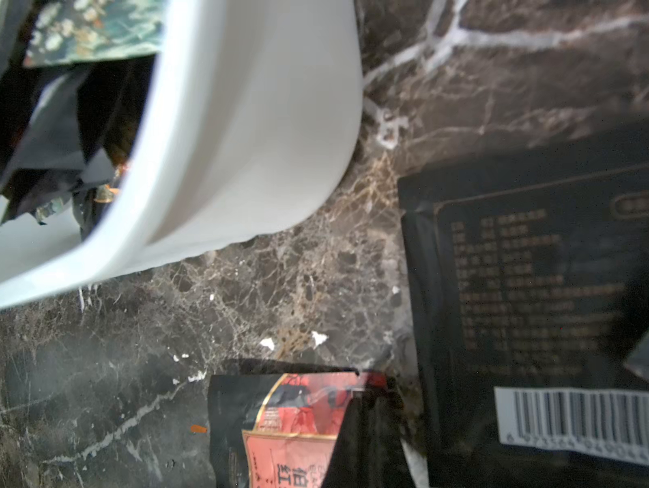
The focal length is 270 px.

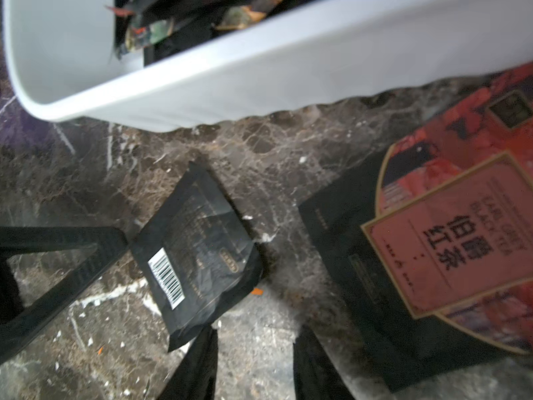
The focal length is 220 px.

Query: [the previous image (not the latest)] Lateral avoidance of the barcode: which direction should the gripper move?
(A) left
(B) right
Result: A
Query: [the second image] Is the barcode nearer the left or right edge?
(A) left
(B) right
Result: A
